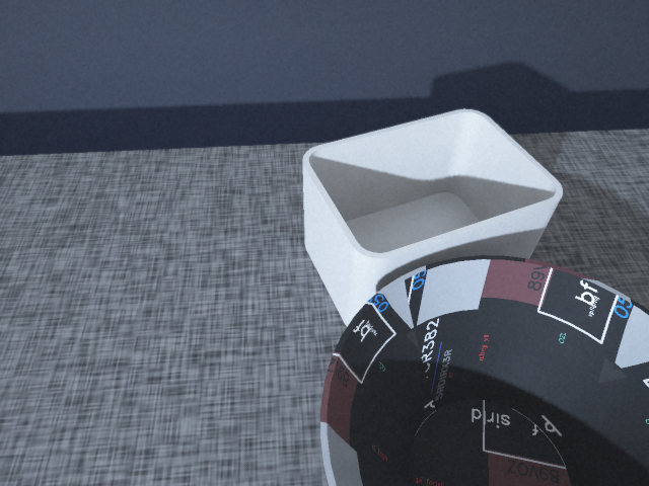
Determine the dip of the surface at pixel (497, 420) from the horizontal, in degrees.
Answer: 0 degrees.
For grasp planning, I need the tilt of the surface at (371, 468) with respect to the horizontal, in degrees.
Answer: 58 degrees.
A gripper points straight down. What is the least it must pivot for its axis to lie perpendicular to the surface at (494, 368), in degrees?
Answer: 57 degrees.
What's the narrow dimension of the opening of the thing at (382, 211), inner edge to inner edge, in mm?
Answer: 85 millimetres.
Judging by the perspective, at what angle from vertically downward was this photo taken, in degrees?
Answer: 41 degrees.
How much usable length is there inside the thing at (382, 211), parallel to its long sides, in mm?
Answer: 119 millimetres.
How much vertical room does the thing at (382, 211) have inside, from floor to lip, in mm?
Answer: 70 millimetres.
